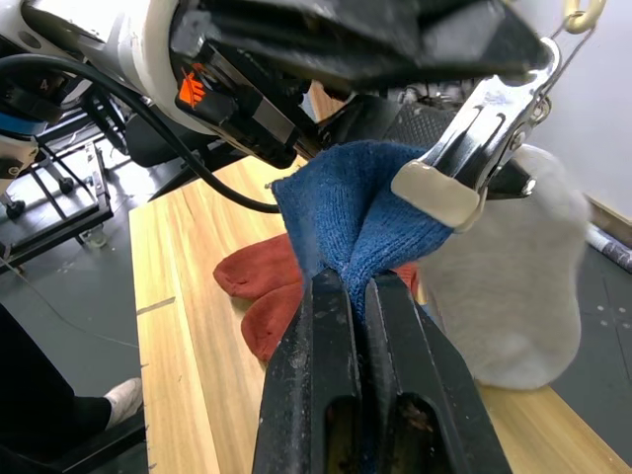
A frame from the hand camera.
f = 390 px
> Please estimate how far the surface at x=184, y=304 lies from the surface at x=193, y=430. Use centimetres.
roughly 14.2 centimetres
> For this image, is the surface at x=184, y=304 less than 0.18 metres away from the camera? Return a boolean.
false
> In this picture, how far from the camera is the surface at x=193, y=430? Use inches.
roughly 12.7 inches
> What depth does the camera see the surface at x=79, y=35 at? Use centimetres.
roughly 16.5 centimetres
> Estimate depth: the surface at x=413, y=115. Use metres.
roughly 0.134 metres
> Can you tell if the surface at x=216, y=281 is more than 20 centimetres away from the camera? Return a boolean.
true
